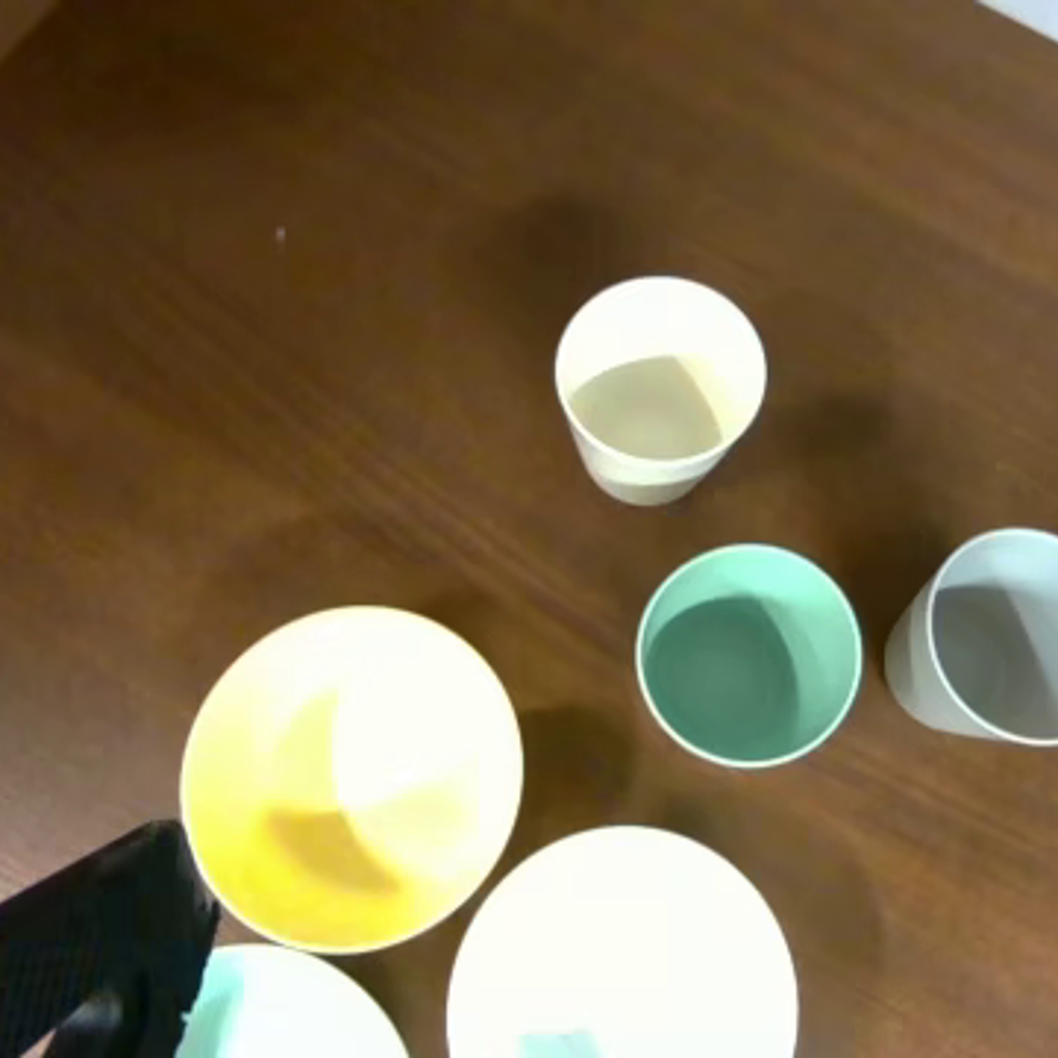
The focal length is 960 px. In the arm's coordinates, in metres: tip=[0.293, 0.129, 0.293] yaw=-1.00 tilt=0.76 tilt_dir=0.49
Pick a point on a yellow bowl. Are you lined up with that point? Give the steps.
Yellow bowl: pixel (351, 789)
Going straight down, the gripper lands at: (602, 839)
Offset right in the picture ≈ -0.100 m
Offset up in the picture ≈ 0.017 m
Picture right, in the arm's axes = (cos(yaw), sin(yaw)) = (cos(-1.00), sin(-1.00)) = (0.540, -0.841)
Picture up, in the arm's axes = (-sin(yaw), cos(yaw)) = (0.841, 0.540)
Move = offset right × picture right + offset up × picture up = -0.100 × (0.540, -0.841) + 0.017 × (0.841, 0.540) = (-0.040, 0.093) m
New position = tip + move = (0.293, 0.129) + (-0.040, 0.093) = (0.253, 0.222) m
Distance to move = √((-0.040)² + 0.093²) = 0.101 m
Lined up (within 0.02 m)? 0.101 ≥ 0.02, so no
